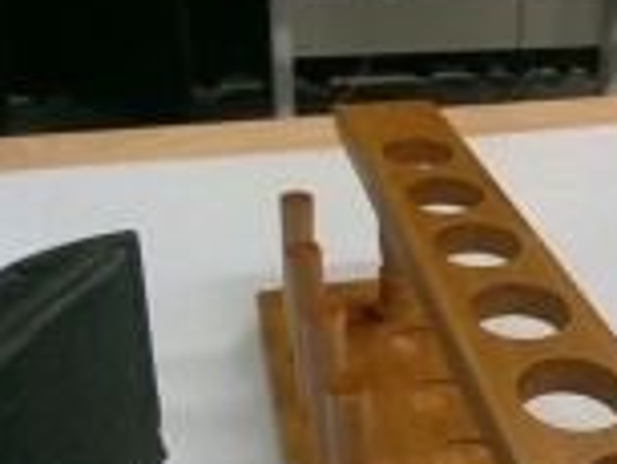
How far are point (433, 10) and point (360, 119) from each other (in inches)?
64.25

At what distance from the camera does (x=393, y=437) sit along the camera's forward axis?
261 millimetres

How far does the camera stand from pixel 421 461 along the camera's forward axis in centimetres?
25.1

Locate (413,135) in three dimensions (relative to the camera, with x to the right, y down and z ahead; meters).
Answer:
(0.034, -0.031, 0.281)

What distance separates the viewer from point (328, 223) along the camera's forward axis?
1.346 ft

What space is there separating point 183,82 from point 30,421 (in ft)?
5.634

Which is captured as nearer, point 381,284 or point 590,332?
point 590,332

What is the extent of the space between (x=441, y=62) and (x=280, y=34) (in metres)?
0.727

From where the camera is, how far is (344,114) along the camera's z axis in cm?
30.0

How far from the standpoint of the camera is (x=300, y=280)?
9.55 inches

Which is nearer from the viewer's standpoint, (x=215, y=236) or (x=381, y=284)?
(x=381, y=284)

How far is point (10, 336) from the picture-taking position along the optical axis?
7.5 centimetres

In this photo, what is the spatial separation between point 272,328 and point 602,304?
0.438 feet

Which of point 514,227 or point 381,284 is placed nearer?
point 514,227

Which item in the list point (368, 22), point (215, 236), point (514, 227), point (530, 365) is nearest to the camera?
point (530, 365)

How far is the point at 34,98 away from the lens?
2.177m

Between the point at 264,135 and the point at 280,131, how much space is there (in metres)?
0.013

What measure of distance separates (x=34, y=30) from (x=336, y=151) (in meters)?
1.694

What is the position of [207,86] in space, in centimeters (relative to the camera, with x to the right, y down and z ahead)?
(-24.5, -37.3, 235.4)

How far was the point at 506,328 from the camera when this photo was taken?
330 mm

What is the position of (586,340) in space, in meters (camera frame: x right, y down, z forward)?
(0.059, 0.023, 0.179)

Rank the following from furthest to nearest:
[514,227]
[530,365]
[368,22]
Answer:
[368,22]
[514,227]
[530,365]

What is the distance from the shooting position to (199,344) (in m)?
0.333
